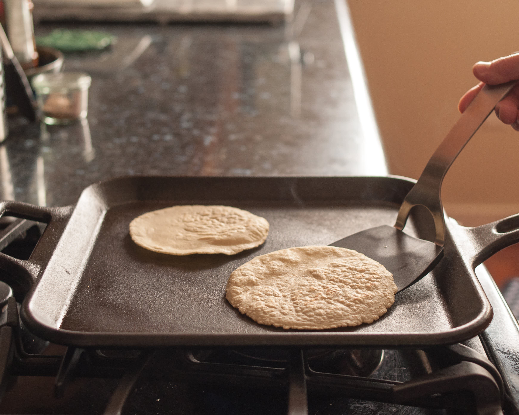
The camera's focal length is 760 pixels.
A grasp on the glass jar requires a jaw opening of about 0.06m.
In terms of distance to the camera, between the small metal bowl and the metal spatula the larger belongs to the small metal bowl.
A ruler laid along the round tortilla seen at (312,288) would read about 0.12m.
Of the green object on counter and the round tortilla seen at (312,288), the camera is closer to the round tortilla.
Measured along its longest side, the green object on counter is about 0.11m.
